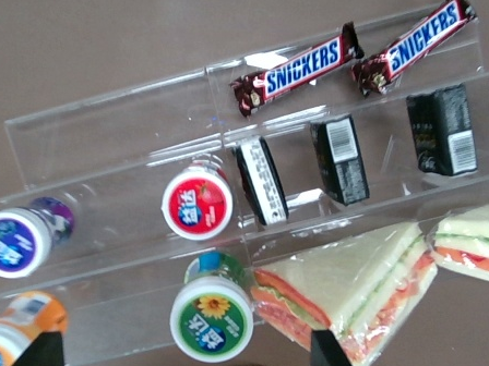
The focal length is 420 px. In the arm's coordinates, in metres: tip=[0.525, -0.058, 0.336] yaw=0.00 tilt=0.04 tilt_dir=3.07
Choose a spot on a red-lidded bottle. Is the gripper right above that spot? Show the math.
Red-lidded bottle: pixel (198, 205)
Going straight down, the gripper lands at: (214, 229)
Gap right in the image: about -0.012 m
Gap up in the image: about 0.020 m
Image right, in the arm's axes = (cos(yaw), sin(yaw)) = (cos(0.00), sin(0.00)) = (1.000, 0.000)
Image up, in the arm's axes = (-sin(yaw), cos(yaw)) = (0.000, 1.000)
Move = gap right * image right + gap up * image up = -0.012 * (1.000, 0.000) + 0.020 * (0.000, 1.000) = (-0.012, 0.020) m
Goal = tip + move = (0.525, -0.058) + (-0.012, 0.020) = (0.513, -0.038) m
Distance to move = sqrt((-0.012)^2 + 0.020^2) = 0.023 m
Lined up (within 0.02 m)? 0.023 >= 0.02, so no
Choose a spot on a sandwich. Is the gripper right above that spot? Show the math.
Sandwich: pixel (344, 288)
Going straight down, the gripper lands at: (214, 229)
Gap right in the image: about 0.086 m
Gap up in the image: about -0.027 m
Image right, in the arm's axes = (cos(yaw), sin(yaw)) = (cos(0.00), sin(0.00)) = (1.000, 0.000)
Image up, in the arm's axes = (-sin(yaw), cos(yaw)) = (0.000, 1.000)
Move = gap right * image right + gap up * image up = 0.086 * (1.000, 0.000) + (-0.027) * (0.000, 1.000) = (0.086, -0.027) m
Goal = tip + move = (0.525, -0.058) + (0.086, -0.027) = (0.611, -0.085) m
Distance to move = sqrt(0.086^2 + (-0.027)^2) = 0.090 m
Lined up (within 0.02 m)? 0.090 >= 0.02, so no
